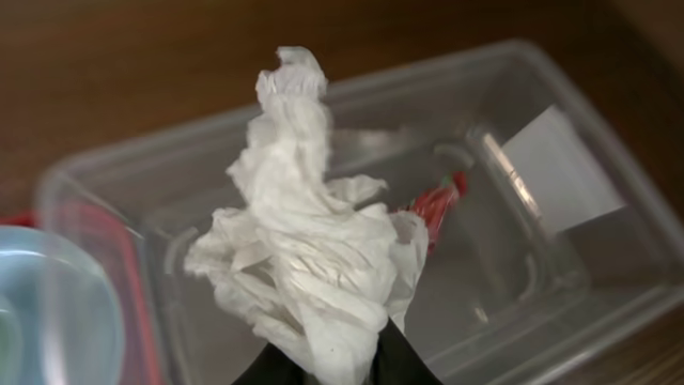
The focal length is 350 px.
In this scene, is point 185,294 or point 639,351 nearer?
point 185,294

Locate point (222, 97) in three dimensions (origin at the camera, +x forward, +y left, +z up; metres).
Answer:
(0.329, 0.110, 0.089)

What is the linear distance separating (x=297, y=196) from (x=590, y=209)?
0.787 ft

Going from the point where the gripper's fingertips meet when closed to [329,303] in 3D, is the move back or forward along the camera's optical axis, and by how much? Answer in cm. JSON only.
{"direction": "back", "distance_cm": 2.2}

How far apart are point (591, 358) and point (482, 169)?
0.17 m

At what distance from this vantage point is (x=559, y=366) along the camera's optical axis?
6.44 inches

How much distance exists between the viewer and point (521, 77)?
0.25 metres

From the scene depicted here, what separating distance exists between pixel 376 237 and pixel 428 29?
38.7 centimetres

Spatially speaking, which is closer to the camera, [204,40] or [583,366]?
[583,366]

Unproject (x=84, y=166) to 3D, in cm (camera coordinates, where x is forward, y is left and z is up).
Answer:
(17.8, 13.2, 1.3)

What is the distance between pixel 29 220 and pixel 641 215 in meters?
0.42

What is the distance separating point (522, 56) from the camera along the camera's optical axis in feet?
0.80

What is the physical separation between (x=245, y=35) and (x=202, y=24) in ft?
0.16

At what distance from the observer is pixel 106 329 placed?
0.690ft

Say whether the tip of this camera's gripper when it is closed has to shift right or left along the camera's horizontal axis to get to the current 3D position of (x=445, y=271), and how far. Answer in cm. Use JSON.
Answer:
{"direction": "right", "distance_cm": 8.7}

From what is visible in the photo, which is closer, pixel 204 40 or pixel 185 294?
pixel 185 294

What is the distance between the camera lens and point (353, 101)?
0.22 meters

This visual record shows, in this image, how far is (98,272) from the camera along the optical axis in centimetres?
19.6

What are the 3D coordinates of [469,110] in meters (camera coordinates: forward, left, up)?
(0.297, -0.112, 0.069)

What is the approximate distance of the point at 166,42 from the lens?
13.83 inches

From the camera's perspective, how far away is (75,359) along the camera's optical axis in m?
0.17

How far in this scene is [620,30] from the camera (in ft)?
1.44

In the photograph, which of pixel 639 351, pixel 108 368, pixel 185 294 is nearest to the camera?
pixel 108 368

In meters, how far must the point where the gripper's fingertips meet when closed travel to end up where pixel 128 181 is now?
0.16

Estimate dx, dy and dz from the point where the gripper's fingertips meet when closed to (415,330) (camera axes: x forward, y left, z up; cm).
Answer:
(16.5, -5.8, -7.0)

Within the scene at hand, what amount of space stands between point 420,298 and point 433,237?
1.93 inches

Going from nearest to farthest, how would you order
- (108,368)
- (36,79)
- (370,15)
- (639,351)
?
(108,368) < (639,351) < (36,79) < (370,15)
